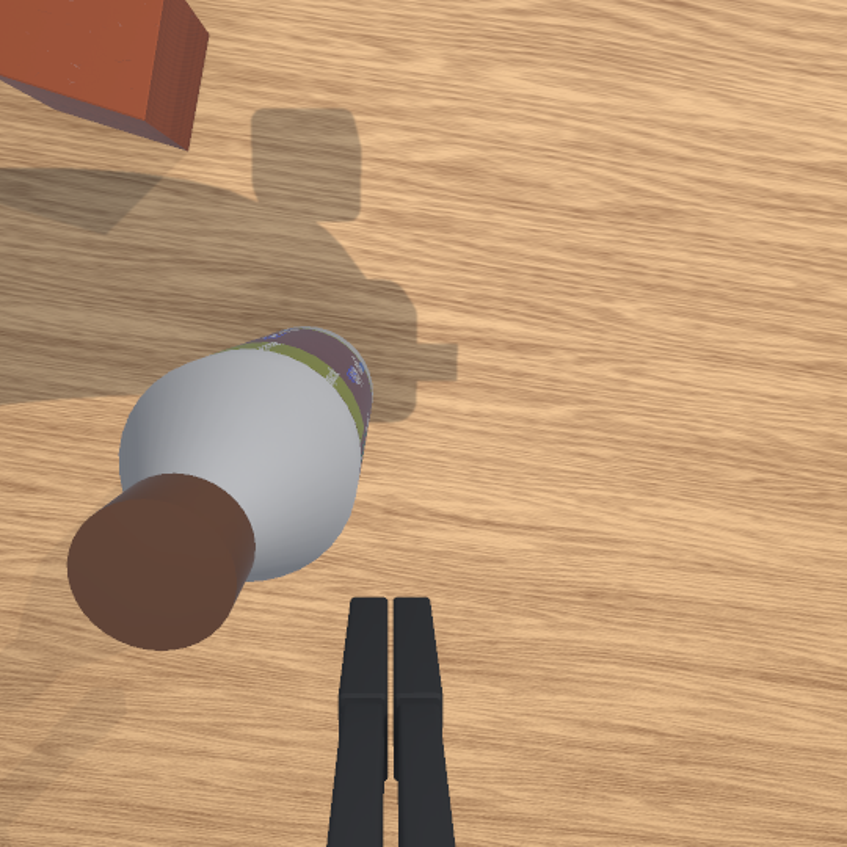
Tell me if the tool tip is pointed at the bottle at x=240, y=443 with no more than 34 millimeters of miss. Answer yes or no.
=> no
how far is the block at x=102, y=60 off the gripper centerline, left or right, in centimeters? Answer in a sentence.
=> Relative to the jaws, the side-to-side position of the block at x=102, y=60 is 10.4 centimeters to the left.
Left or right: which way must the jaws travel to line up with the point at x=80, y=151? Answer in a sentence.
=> To bring the tool in line with the point at x=80, y=151, nudge it left.
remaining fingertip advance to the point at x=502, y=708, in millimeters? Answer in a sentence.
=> The axial distance from the jaws to the point at x=502, y=708 is 165 millimeters.
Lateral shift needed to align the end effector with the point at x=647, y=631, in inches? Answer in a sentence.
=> Relative to the jaws, the side-to-side position of the point at x=647, y=631 is 5.8 inches to the right.
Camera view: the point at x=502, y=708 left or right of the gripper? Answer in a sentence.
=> To bring the tool in line with the point at x=502, y=708, nudge it right.
